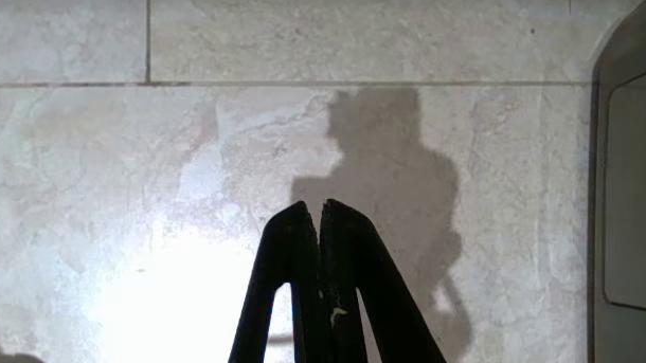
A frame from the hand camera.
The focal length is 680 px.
Query: camera to the point at (465, 58) distance pls
Result: ~58.2 centimetres
Query: How far back from the lens is the point at (602, 89)?
Result: ~55.9 centimetres
Query: Need depth of the point at (262, 132) from the camera.
Result: ~56.3 centimetres
Query: Quick one: depth of the point at (232, 89)?
Result: ~56.4 centimetres
Query: Quick one: depth of the point at (513, 238)?
Result: ~57.4 centimetres
Query: From the camera's point of view, is the point at (2, 326) more than 71 centimetres away?
Result: no
Query: Need depth of the point at (393, 85) from the camera.
Result: ~57.5 centimetres
